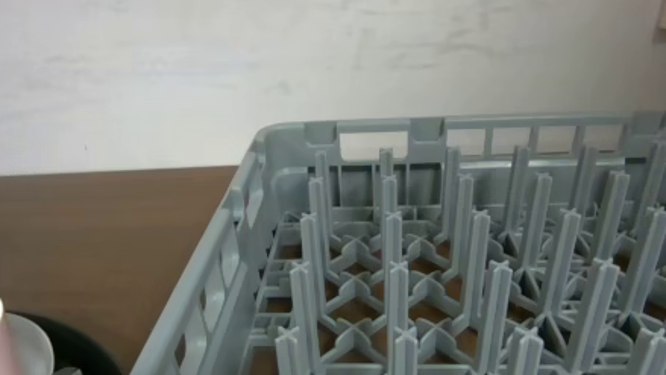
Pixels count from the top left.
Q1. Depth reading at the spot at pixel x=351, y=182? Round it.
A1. 48 cm

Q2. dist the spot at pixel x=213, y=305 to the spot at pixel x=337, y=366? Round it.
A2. 9 cm

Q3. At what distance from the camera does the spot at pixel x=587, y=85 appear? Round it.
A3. 60 cm

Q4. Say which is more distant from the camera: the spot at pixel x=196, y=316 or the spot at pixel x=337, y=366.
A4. the spot at pixel x=337, y=366

